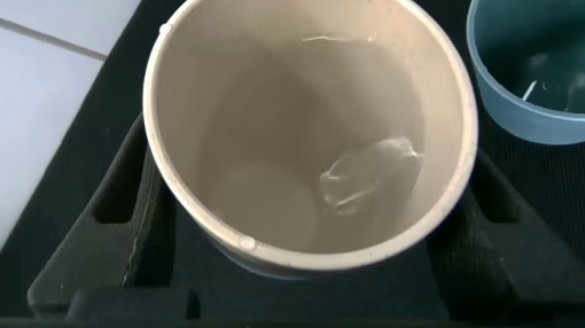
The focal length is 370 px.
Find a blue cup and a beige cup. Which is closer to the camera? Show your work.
Blue cup: pixel (548, 21), depth ≈ 17.5 cm
Beige cup: pixel (306, 69), depth ≈ 12.3 cm
Comparison: 12.3 < 17.5
Closer: beige cup
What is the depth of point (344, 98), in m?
0.125
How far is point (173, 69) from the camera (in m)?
0.091
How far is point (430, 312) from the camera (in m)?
0.211
